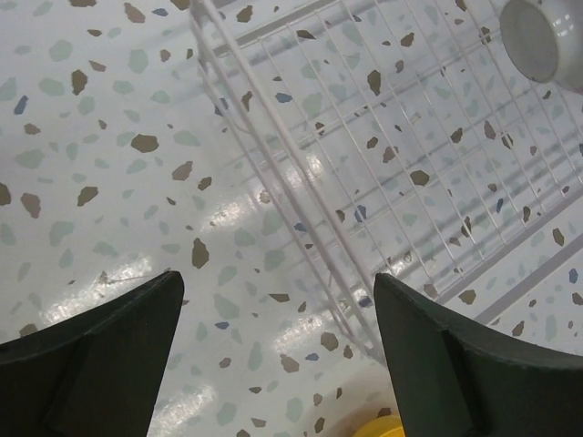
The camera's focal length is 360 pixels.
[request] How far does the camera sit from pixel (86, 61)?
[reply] ~11.3 inches
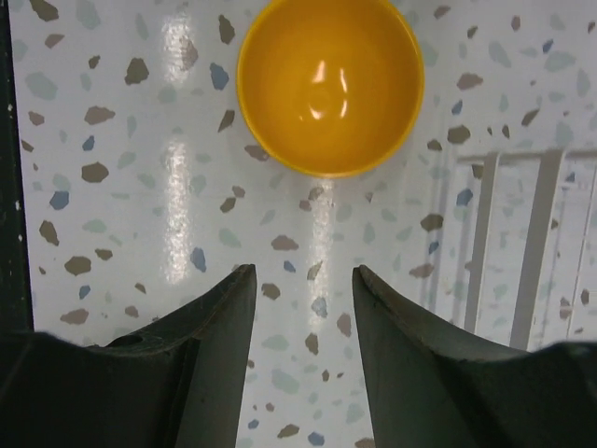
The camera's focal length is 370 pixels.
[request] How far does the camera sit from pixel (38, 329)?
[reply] ~10.9 inches
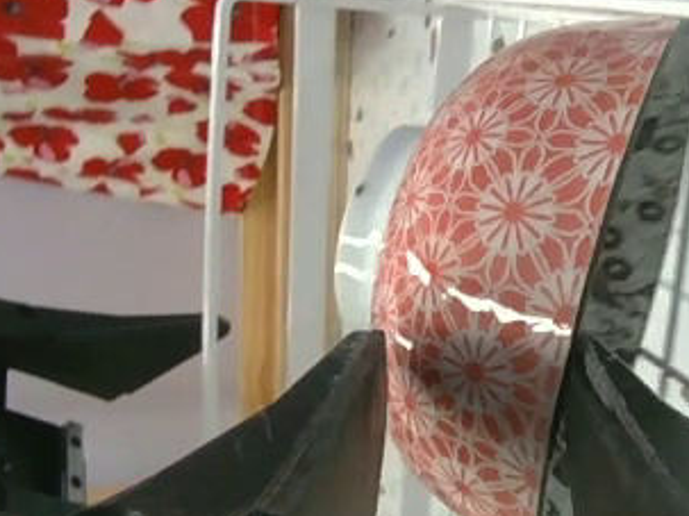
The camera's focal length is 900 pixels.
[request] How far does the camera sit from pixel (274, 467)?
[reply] ~3.5 inches
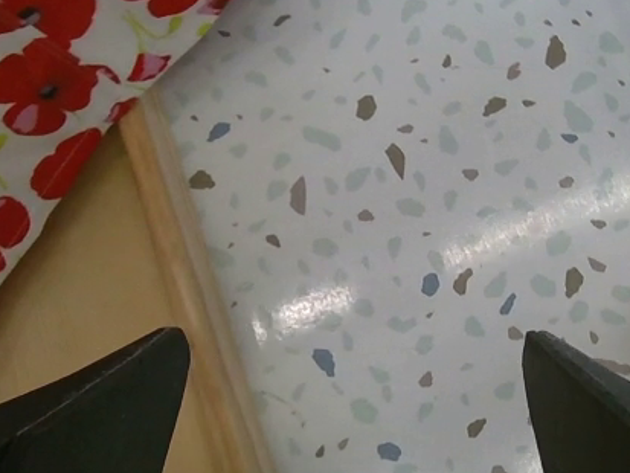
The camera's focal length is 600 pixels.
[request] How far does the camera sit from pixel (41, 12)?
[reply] ~12.8 inches
